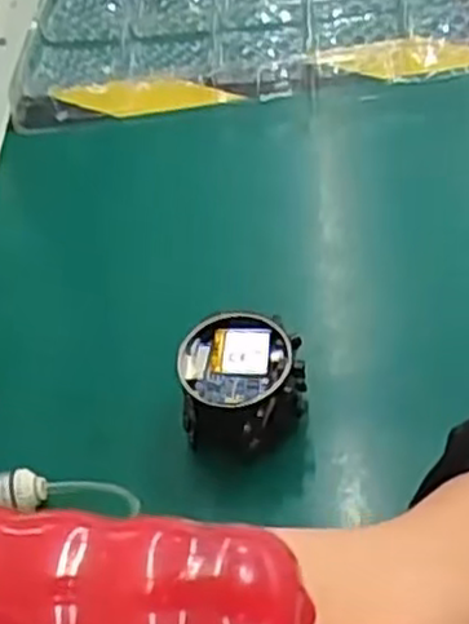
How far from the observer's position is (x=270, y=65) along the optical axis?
0.532 metres

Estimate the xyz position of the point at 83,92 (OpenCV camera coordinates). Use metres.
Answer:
(-0.092, -0.133, 0.550)

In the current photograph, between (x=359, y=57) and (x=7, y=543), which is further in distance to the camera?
(x=359, y=57)

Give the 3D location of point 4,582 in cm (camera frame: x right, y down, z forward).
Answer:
(-2.3, 2.7, 8.7)

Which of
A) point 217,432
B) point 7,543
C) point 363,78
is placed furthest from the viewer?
point 363,78

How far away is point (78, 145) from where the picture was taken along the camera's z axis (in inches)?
21.30

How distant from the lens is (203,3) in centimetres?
61.0

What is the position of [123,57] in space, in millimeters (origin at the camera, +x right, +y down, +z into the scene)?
(-72, -163, 584)

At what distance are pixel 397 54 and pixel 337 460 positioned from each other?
261 mm

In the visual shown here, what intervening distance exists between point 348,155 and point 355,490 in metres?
0.226

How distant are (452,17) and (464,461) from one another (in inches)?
14.84

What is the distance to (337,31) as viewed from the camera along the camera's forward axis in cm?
56.3

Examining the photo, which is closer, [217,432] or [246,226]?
[217,432]

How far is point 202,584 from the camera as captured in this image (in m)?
0.086

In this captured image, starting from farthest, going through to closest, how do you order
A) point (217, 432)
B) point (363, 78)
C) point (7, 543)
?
point (363, 78), point (217, 432), point (7, 543)

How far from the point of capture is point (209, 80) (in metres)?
0.529

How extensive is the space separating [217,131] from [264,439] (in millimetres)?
240

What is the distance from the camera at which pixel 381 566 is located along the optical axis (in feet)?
0.677

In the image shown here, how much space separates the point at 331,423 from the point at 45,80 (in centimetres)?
28.4

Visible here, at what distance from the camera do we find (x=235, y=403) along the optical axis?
0.330 meters

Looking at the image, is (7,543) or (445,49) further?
(445,49)

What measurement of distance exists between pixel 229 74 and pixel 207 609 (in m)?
0.472

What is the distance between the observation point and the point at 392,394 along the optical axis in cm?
57.9
